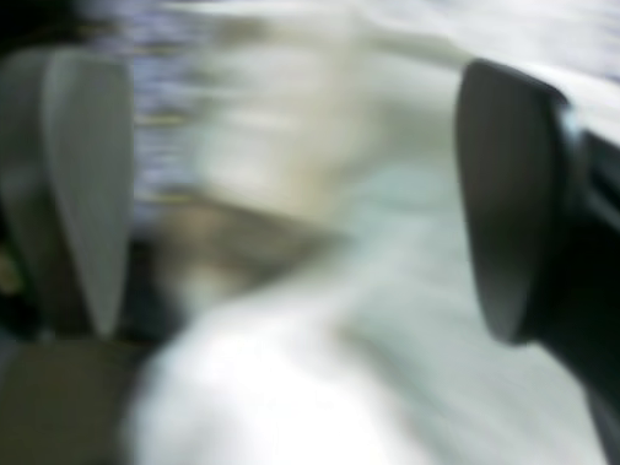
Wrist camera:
<question>what is distance of the spot at <577, 46> to the camera
A) 96.4 centimeters
B) 29.1 centimeters
C) 175.7 centimeters
D) 52.9 centimeters</question>
<answer>B</answer>
<question>What is the depth value of the spot at <177, 223>?
A) 14.3 centimeters
B) 27.1 centimeters</question>
<answer>B</answer>
<question>which one closer to camera, the spot at <32, 233> or the spot at <200, 134>?
A) the spot at <200, 134>
B) the spot at <32, 233></question>
<answer>B</answer>
